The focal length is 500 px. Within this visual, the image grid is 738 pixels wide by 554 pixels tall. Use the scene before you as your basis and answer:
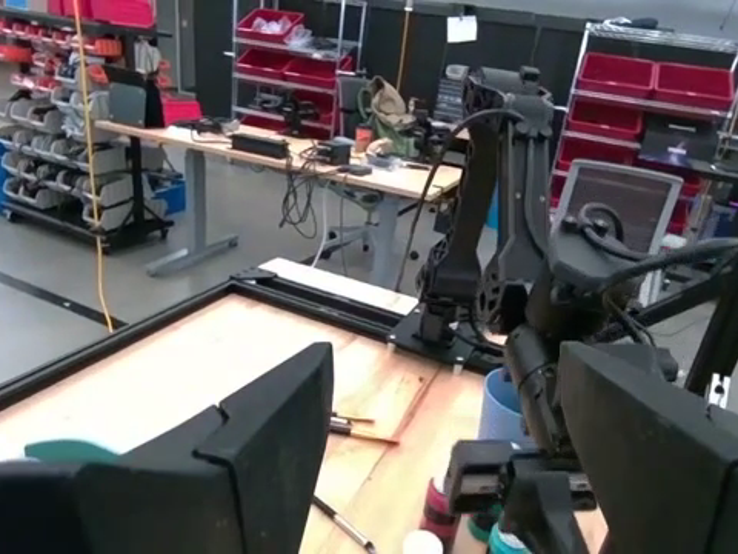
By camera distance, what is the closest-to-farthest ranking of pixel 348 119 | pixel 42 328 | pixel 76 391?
pixel 76 391, pixel 42 328, pixel 348 119

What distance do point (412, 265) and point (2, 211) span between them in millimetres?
2629

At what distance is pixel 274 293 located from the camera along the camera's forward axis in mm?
871

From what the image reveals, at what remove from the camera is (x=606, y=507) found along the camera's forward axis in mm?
83

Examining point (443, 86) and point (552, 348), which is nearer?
point (552, 348)

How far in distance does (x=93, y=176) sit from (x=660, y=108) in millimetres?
3759

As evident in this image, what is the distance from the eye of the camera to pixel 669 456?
0.215 feet

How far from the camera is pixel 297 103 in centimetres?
283.3

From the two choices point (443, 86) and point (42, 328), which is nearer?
point (42, 328)

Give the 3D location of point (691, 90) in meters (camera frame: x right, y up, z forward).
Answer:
(2.425, 1.408, 3.561)

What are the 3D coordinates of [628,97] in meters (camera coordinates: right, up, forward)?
(1.983, 1.371, 3.661)

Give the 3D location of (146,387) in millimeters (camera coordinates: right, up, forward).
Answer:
(-271, -135, 627)

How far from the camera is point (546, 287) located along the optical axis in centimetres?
33.2

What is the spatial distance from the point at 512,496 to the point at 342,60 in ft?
15.896

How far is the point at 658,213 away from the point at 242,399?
236.9cm

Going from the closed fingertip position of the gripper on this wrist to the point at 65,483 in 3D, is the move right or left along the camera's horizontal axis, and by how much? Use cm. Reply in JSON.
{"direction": "left", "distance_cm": 4.0}

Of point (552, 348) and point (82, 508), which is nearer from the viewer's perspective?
point (82, 508)

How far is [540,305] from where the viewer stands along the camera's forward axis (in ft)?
1.104

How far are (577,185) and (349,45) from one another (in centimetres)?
325.7

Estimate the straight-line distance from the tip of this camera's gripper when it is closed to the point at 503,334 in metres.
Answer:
0.317

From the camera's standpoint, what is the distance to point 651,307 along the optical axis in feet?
1.964

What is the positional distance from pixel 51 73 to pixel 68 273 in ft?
3.627

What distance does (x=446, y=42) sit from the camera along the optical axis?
4541 millimetres

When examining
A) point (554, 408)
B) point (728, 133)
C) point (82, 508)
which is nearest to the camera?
point (82, 508)

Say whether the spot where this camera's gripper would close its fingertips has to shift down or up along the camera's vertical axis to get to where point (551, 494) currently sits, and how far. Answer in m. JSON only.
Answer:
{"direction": "down", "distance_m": 0.101}

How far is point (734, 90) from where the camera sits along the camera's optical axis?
3.508 metres

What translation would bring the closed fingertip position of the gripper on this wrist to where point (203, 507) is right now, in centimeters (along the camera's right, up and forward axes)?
(-3.6, -0.5, -5.4)
